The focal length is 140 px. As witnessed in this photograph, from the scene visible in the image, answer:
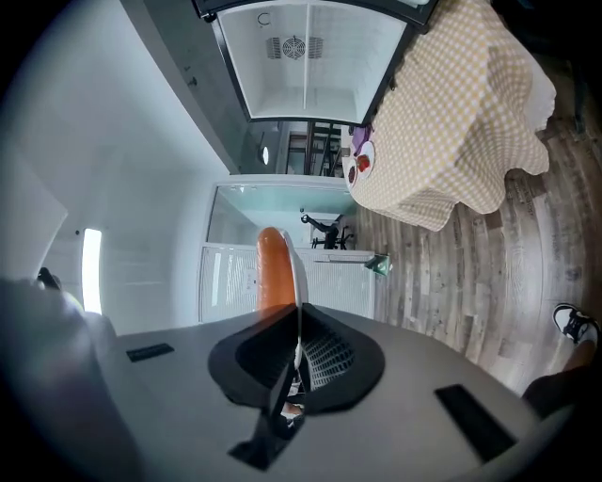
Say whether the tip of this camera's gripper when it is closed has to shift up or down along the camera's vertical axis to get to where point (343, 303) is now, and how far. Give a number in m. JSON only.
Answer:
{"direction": "down", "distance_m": 0.693}

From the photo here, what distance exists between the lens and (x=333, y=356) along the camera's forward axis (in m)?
0.066

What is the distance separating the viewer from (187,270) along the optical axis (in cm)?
151.4

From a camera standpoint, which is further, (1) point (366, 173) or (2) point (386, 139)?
(1) point (366, 173)

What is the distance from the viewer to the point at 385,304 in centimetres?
125.5

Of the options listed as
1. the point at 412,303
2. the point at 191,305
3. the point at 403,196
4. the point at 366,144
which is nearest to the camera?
the point at 403,196

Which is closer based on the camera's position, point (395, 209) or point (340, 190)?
point (395, 209)

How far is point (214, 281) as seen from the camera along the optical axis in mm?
1541

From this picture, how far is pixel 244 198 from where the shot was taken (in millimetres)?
2057

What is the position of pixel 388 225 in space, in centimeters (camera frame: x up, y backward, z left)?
(12.6, -132.4, -91.4)

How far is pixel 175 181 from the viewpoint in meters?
1.639

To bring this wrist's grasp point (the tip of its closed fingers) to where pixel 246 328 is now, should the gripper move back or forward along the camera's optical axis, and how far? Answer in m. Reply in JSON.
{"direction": "back", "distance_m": 0.039}

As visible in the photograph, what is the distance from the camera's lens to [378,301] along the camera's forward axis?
138.7cm

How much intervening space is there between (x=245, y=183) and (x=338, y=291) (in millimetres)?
1745

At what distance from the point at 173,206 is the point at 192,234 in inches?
22.89

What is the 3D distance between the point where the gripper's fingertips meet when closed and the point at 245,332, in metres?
0.049

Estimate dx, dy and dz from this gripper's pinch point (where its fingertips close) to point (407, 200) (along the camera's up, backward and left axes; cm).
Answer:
(14.1, -18.1, -26.4)

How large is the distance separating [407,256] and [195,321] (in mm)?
2445

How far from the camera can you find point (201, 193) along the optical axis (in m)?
1.698

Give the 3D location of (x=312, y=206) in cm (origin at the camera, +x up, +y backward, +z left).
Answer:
(51.4, -230.8, -20.8)

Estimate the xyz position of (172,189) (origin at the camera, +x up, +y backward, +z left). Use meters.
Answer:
(0.712, -1.629, 1.888)

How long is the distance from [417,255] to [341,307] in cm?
96.4

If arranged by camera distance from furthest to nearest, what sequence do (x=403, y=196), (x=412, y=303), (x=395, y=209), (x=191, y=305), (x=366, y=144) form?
(x=191, y=305) > (x=412, y=303) > (x=366, y=144) > (x=395, y=209) > (x=403, y=196)

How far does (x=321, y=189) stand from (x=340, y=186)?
0.800 ft

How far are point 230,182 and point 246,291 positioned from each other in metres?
1.413

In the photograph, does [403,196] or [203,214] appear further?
[203,214]

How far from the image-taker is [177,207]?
1632 millimetres
